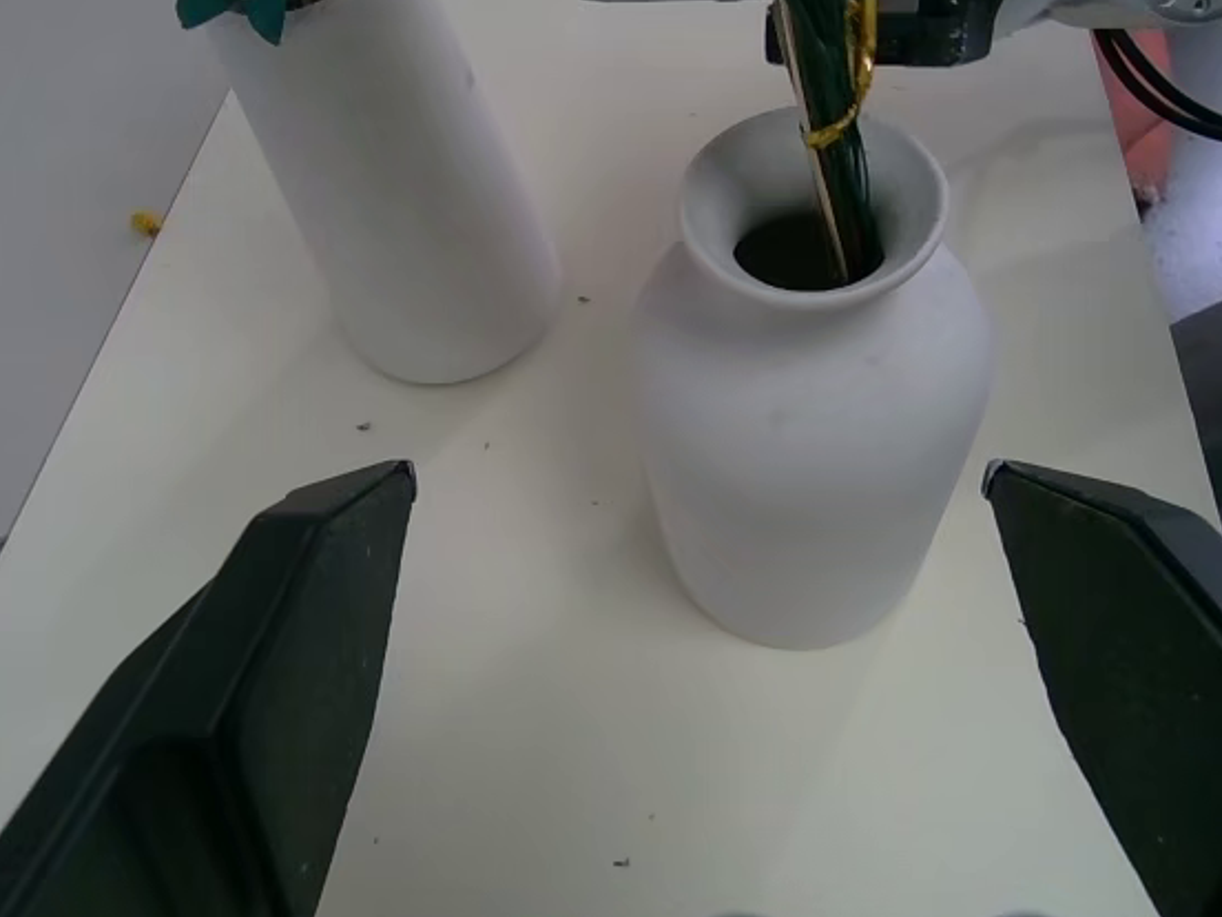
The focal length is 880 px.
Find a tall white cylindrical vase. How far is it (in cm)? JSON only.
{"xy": [370, 114], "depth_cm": 22.0}
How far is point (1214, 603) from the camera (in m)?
0.067
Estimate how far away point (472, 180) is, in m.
0.254
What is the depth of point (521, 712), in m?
0.251
